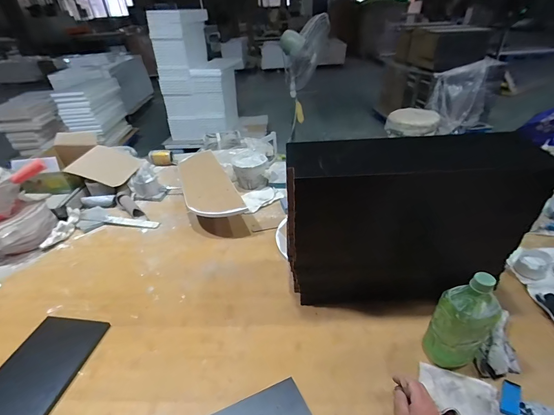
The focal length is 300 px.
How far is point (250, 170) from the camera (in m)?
1.10
